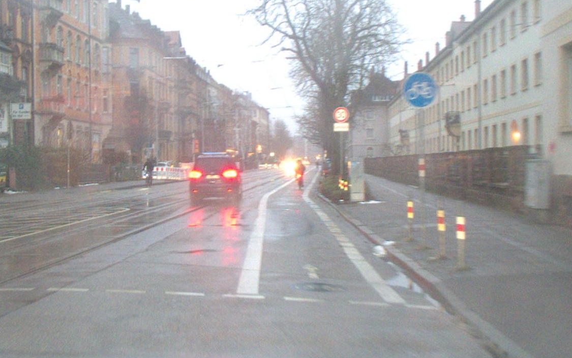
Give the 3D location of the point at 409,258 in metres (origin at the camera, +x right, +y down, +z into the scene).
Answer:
(2.14, 1.31, 14.41)

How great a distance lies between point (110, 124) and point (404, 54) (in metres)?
66.9

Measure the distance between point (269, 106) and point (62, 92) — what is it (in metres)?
37.2

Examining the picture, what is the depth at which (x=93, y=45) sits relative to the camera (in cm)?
7491

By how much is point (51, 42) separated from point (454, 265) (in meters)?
54.2

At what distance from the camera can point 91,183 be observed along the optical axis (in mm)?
52538

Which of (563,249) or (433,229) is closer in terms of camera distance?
(563,249)

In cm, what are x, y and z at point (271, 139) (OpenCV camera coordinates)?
(-59, -156, 3389)

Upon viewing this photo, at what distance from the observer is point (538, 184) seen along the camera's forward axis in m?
17.6

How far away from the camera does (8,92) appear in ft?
163

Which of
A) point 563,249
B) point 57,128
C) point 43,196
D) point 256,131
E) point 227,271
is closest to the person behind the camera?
point 227,271

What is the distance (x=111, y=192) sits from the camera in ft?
222

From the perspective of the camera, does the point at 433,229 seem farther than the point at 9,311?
Yes

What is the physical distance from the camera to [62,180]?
47.1m

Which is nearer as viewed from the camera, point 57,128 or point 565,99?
point 565,99

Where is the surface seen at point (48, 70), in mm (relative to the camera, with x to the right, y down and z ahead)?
(-18462, -8046, 62786)

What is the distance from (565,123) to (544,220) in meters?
1.97

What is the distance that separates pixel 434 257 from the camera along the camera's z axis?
12.7m

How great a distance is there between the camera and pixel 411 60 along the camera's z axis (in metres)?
14.4

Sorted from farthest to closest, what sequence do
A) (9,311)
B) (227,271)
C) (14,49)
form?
(14,49) > (227,271) > (9,311)

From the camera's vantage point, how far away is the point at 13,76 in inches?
1950

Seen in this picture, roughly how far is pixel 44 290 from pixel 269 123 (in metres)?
24.4

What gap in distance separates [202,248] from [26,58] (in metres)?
47.0
